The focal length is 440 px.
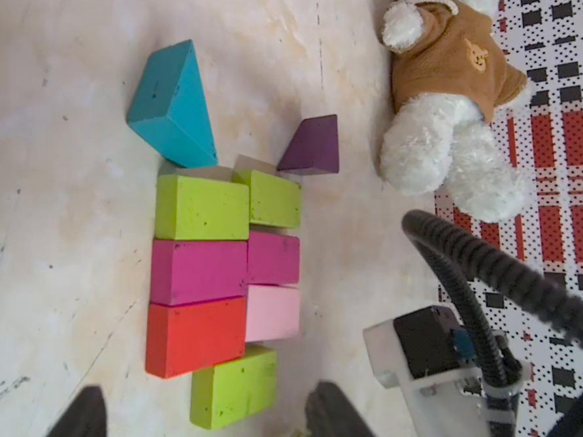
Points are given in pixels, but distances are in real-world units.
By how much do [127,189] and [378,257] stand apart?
329 millimetres

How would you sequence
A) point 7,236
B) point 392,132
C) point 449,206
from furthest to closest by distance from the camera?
point 449,206, point 392,132, point 7,236

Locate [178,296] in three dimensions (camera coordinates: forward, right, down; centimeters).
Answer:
(20.8, -5.4, 3.4)

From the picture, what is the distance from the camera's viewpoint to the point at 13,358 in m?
0.152

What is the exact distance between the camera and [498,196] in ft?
1.697

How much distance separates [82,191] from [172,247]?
0.049 meters

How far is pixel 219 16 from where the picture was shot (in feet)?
0.842

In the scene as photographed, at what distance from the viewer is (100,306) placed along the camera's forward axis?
186mm

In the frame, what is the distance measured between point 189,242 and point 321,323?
18.0 cm

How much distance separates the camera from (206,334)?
22.5 cm

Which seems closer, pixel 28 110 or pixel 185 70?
pixel 28 110

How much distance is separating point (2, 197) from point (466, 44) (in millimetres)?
493

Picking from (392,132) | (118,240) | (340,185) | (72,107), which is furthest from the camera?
(392,132)

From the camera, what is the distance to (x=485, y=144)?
0.529m

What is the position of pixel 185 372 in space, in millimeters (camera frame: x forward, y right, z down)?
(213, -51, 67)

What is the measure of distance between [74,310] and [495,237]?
631 mm

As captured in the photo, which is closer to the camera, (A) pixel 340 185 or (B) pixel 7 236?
(B) pixel 7 236

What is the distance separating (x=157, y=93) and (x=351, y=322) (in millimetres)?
285

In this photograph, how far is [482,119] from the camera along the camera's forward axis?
0.542 meters

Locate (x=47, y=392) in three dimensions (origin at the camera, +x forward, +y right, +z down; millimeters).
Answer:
(165, -95, 63)

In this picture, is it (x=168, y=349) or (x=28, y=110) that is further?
(x=168, y=349)

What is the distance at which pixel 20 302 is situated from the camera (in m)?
0.154

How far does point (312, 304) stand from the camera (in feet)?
1.169
